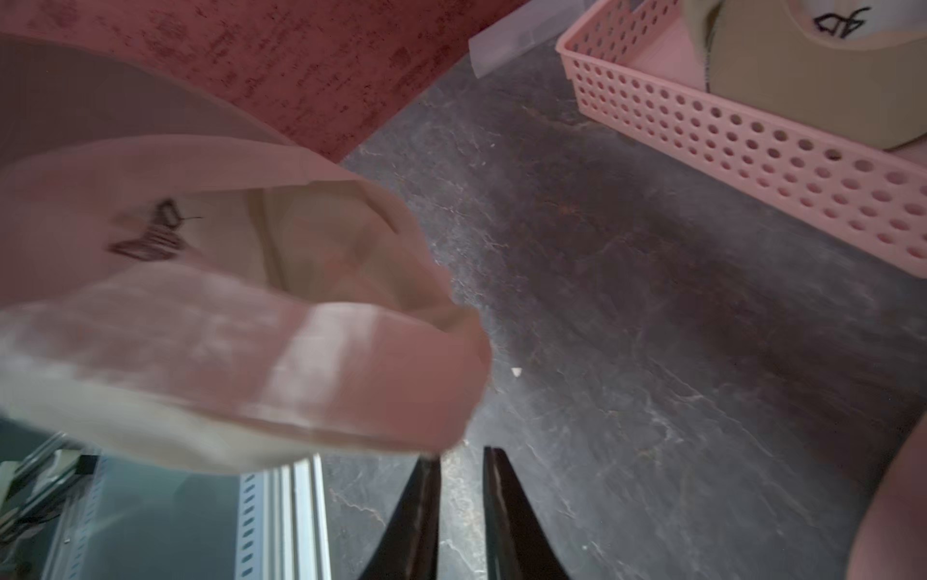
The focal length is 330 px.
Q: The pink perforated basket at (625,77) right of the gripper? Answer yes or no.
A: yes
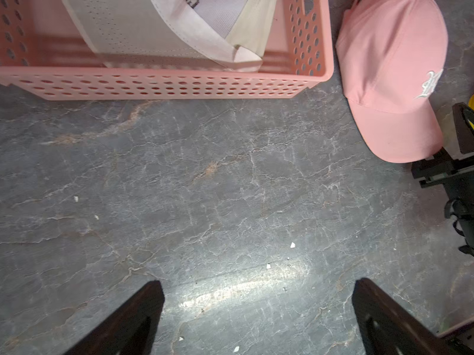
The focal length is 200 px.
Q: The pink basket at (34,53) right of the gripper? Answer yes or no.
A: no
